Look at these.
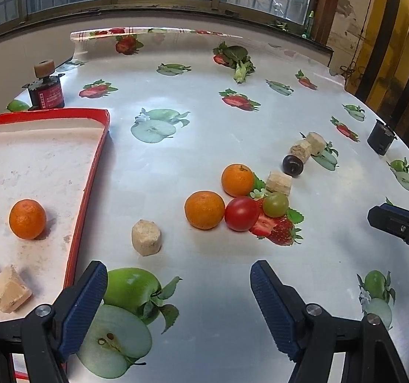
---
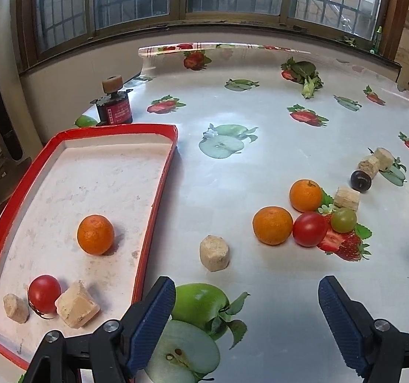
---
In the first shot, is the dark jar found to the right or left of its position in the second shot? left
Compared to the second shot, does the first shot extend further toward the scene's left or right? right
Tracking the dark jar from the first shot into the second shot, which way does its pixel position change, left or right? right
